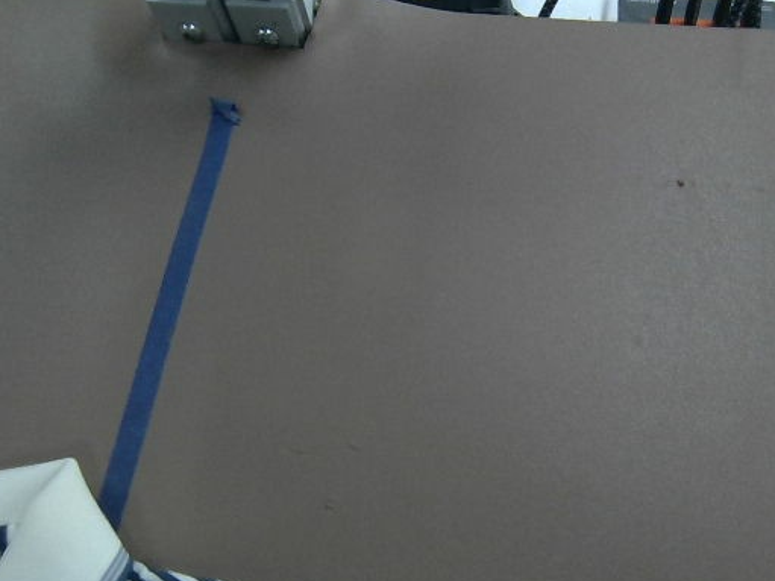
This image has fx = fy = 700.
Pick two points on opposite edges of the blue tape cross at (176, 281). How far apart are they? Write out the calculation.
True size ≈ 17.2 cm
Endpoints: (109, 520), (227, 102)
Size in pixels = sqrt((227 - 109)^2 + (520 - 102)^2) = 434 px
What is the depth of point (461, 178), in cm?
27.6
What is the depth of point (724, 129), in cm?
27.8
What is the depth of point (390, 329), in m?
0.255
